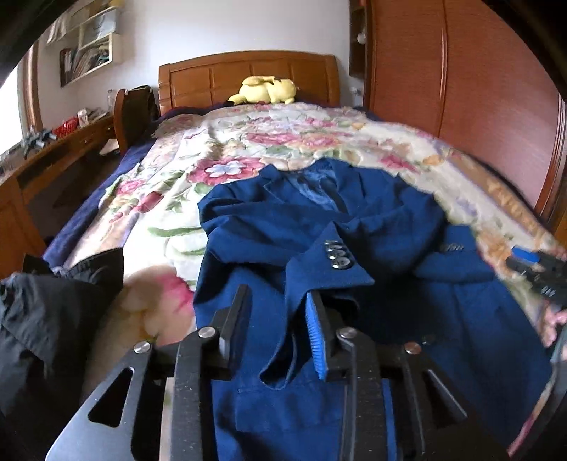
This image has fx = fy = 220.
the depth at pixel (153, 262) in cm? 29.2
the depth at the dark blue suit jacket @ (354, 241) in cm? 24.3
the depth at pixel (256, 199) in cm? 39.0
